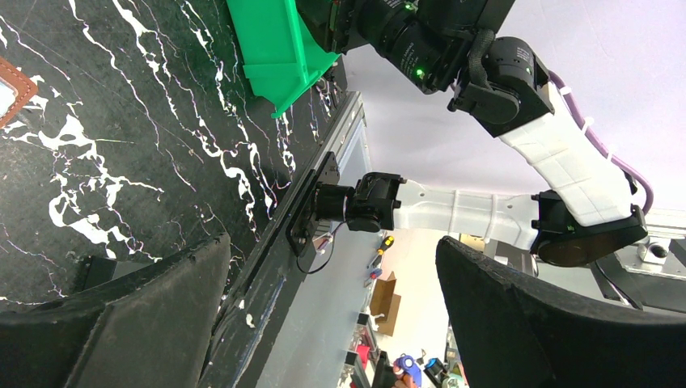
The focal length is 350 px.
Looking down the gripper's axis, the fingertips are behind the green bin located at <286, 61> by 10.4 inches.
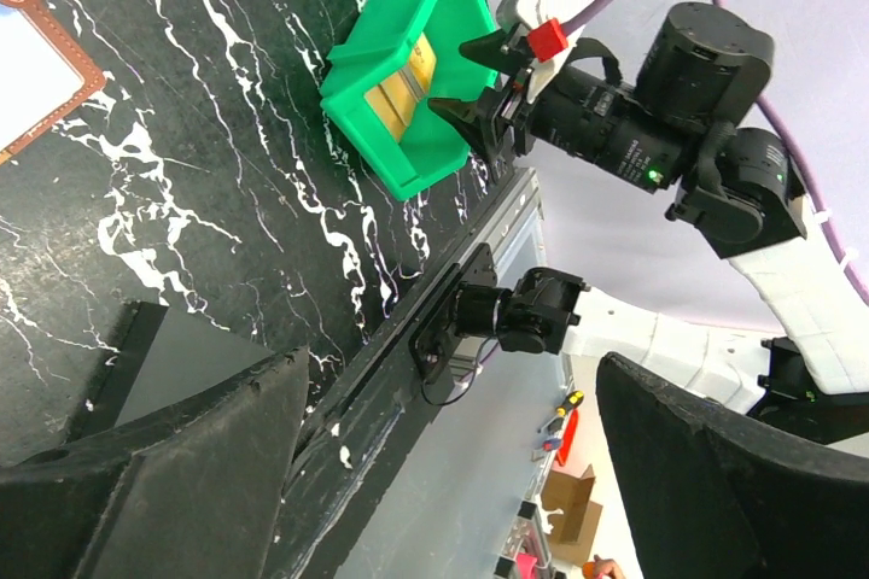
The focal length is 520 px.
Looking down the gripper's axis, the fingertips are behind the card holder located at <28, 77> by 5.5 inches.
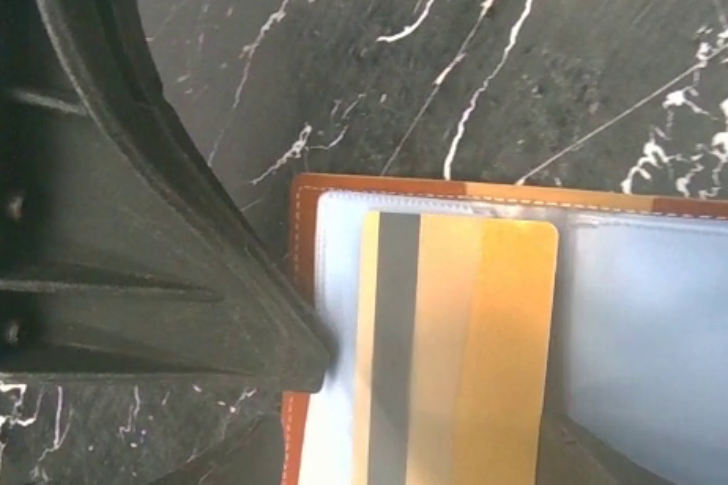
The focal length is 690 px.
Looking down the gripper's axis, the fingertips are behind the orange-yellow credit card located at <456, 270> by 1.1 inches.
